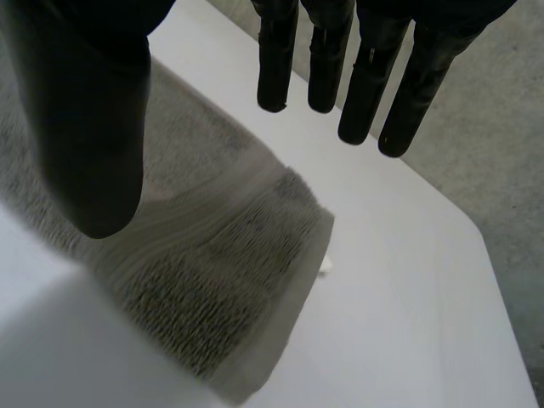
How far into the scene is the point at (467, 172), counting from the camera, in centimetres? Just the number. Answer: 63.1
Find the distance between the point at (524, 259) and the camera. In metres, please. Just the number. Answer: 0.653
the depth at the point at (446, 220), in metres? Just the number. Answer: 0.558
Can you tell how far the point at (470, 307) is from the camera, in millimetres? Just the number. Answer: 392
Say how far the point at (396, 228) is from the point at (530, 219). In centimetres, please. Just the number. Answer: 38.7
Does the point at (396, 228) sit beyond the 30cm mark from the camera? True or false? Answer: True
